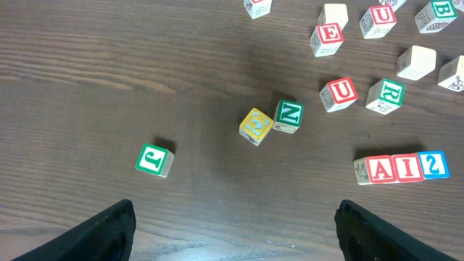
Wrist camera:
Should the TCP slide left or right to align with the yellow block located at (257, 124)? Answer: Right.
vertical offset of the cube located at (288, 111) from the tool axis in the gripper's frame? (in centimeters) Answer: Down: 3 cm.
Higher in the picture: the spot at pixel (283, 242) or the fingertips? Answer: The fingertips.
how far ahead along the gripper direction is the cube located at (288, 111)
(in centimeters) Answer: Approx. 19 cm.
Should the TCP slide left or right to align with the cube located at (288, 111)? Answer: Right.
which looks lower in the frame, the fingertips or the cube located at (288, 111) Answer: The fingertips.
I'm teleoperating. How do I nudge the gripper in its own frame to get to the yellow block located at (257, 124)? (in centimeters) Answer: Right: 3 cm, down: 4 cm, forward: 18 cm.
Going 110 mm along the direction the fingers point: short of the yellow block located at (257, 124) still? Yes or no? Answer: Yes.
